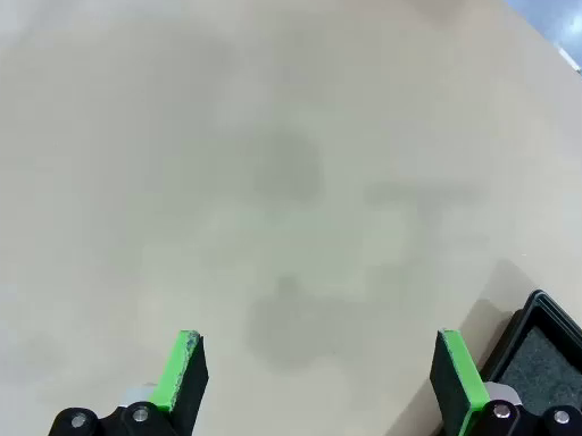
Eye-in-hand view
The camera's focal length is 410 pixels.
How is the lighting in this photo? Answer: The scene is brightly lit, with soft shadows and faint reflections on the pale surface.
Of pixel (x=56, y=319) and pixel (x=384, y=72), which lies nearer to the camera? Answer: pixel (x=56, y=319)
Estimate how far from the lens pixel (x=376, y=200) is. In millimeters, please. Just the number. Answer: 270
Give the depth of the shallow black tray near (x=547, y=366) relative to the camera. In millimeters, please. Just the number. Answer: 253
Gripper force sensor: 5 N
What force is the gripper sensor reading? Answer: 5 N
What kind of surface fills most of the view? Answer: A plain, pale, smooth surface
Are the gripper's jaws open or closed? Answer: Open
